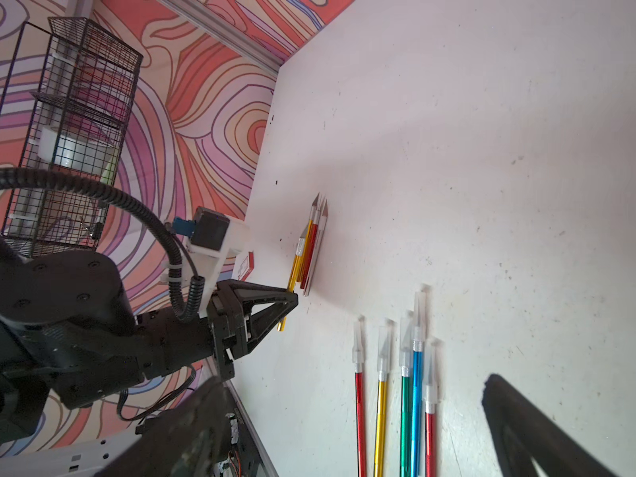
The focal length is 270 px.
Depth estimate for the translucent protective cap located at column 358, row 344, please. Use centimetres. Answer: About 30.1 centimetres
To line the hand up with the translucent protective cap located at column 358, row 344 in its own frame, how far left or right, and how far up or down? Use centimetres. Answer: 0.1 centimetres to the right; 14.7 centimetres down
